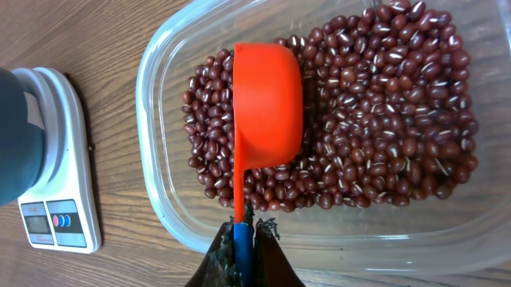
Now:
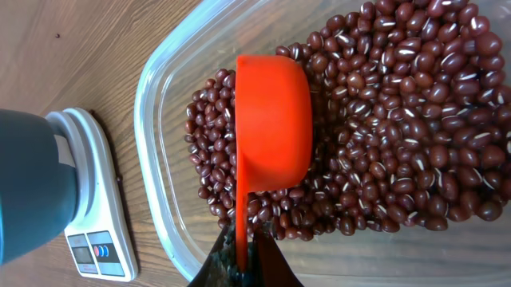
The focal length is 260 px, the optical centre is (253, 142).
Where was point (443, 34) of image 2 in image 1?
[426, 46]
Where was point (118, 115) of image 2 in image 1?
[98, 82]
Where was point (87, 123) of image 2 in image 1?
[61, 86]
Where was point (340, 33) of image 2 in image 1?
[341, 32]
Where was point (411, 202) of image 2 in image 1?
[383, 183]
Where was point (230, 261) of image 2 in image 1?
on the gripper
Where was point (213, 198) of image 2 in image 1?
[203, 168]
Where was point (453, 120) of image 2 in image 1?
[424, 119]
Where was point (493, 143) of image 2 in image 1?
[452, 140]
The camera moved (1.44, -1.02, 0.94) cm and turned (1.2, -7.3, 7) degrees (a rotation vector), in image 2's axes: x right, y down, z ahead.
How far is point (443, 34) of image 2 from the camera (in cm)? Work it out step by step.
Match in image 1: (426, 46)
Lens distortion: small
Corrected for the turn = (426, 46) rotated by (-1.2, 7.3, -7) degrees = (462, 19)
Shift in x = 462 - 443 = 19 px
Pixels from centre = 462 - 253 = 209 px
Depth = (focal length · move right - pixels from centre · move ahead) / shift = (260 · 1.44 - 209 · 0.94) / 19 = (374.4 - 196.46) / 19 = 177.94 / 19 = 9.4 cm
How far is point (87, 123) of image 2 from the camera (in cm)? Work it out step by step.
Match in image 1: (61, 86)
Lens distortion: small
Corrected for the turn = (61, 86) rotated by (-1.2, 7.3, -7) degrees = (104, 116)
Shift in x = 104 - 87 = 17 px
Pixels from centre = 104 - 253 = -149 px
Depth = (focal length · move right - pixels from centre · move ahead) / shift = (260 · 1.44 - (-149) · 0.94) / 17 = (374.4 - (-140.06)) / 17 = 514.46 / 17 = 30.3 cm
